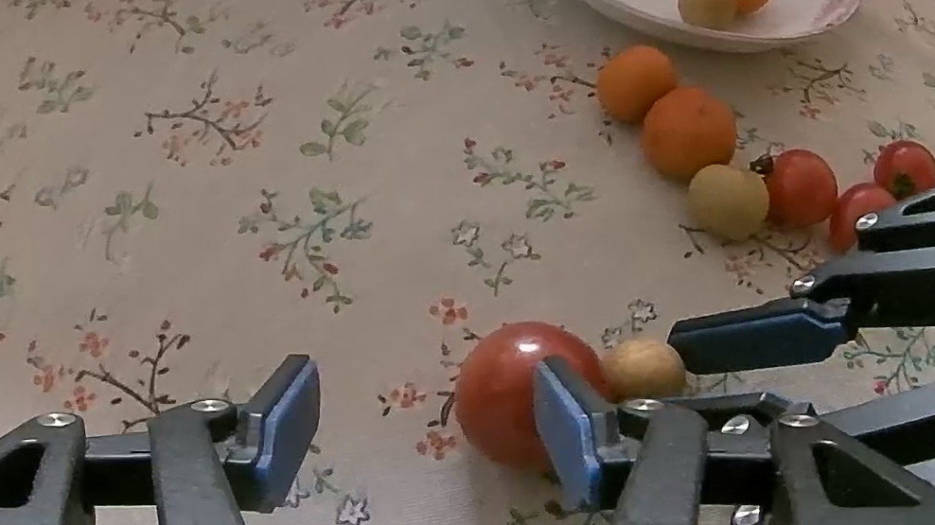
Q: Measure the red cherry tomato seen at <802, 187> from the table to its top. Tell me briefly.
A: It stands 2.7 cm high.
